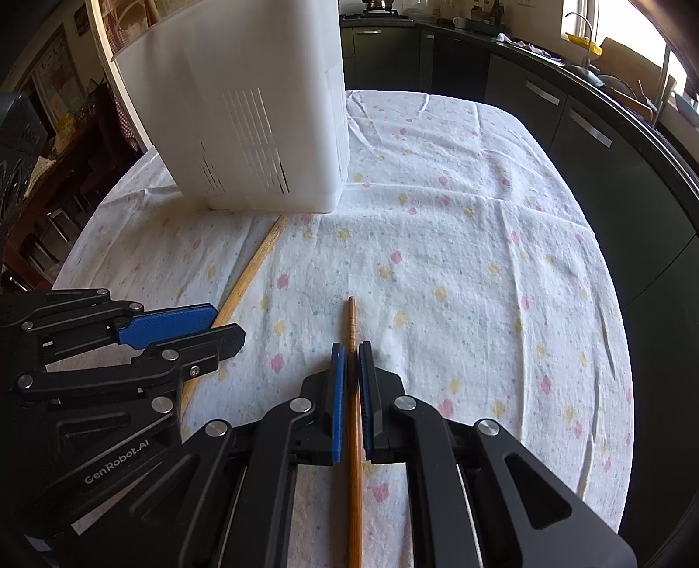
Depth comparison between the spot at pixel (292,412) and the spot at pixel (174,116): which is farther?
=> spot at pixel (174,116)
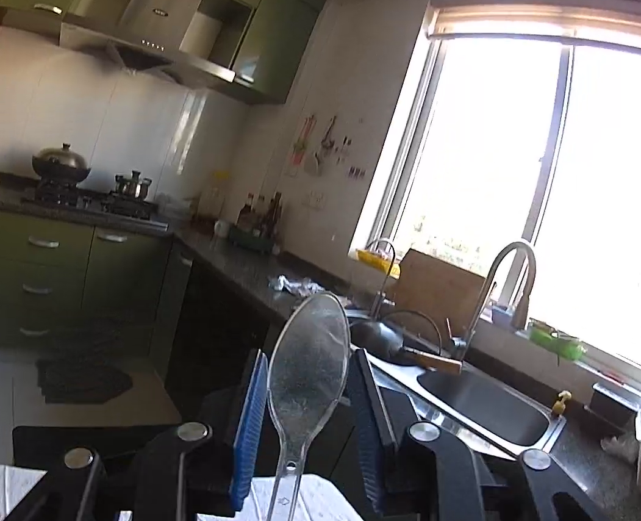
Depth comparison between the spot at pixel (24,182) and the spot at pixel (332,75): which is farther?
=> spot at pixel (332,75)
